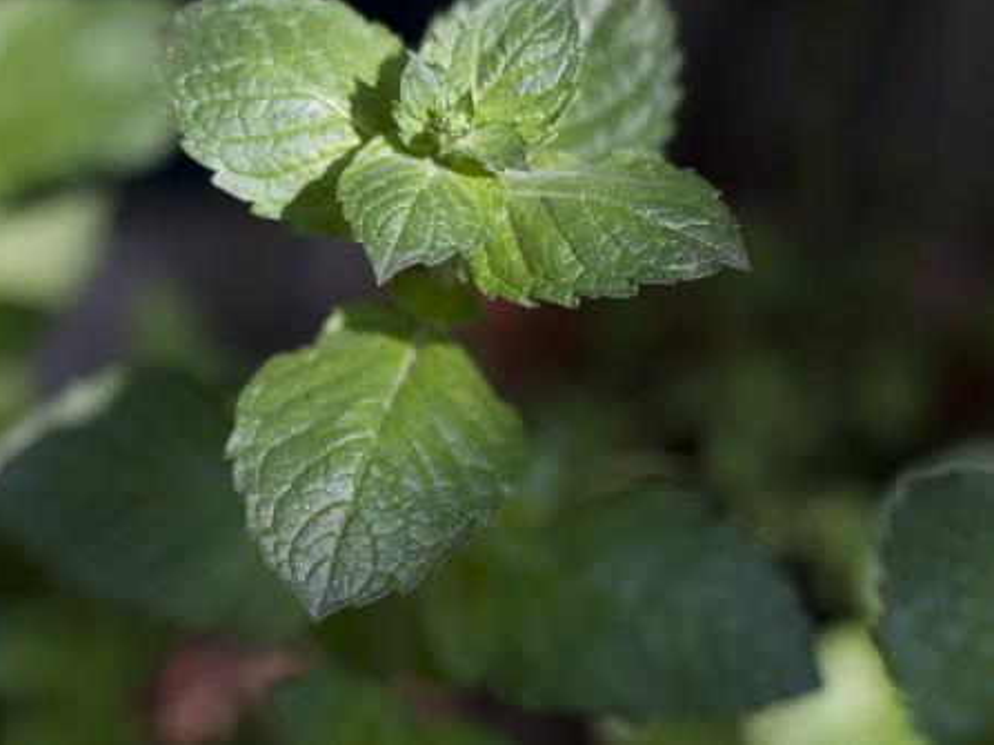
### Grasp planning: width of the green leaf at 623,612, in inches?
about 1.2 inches

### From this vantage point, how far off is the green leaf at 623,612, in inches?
about 13.9 inches

